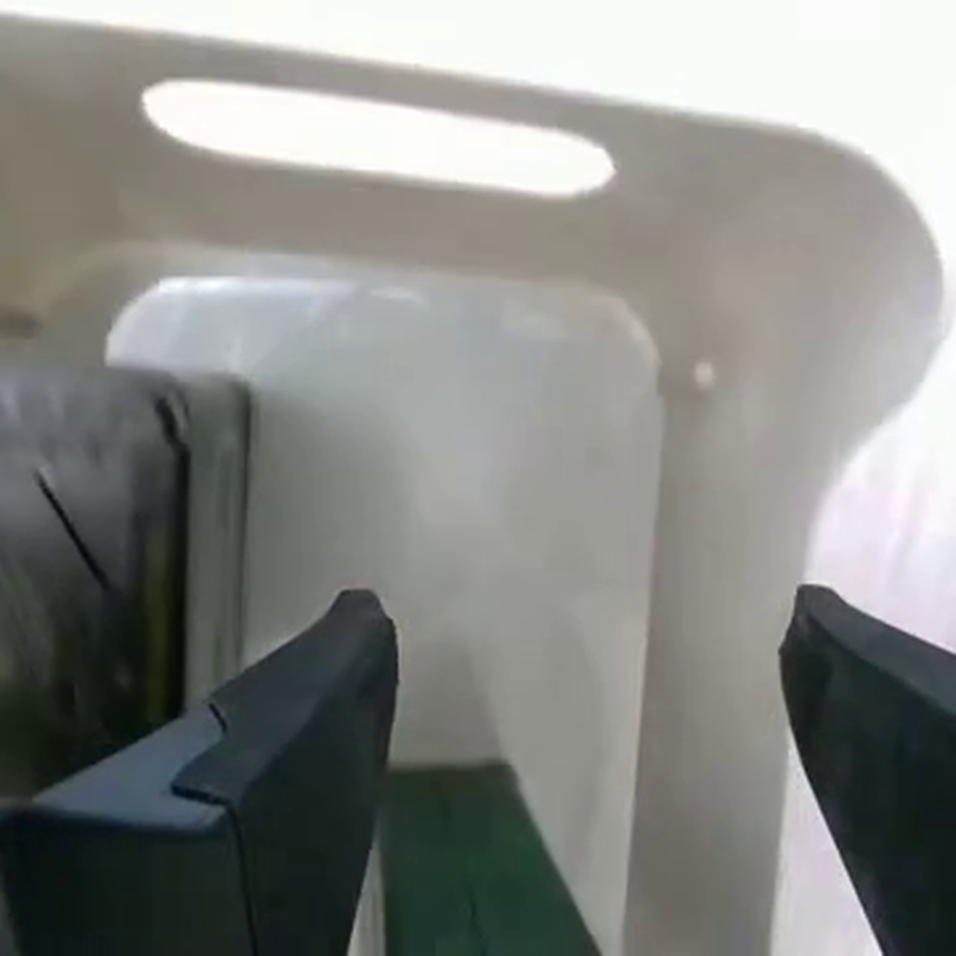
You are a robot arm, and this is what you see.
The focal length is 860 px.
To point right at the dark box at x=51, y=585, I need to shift 5.4 cm left and 1.8 cm up.
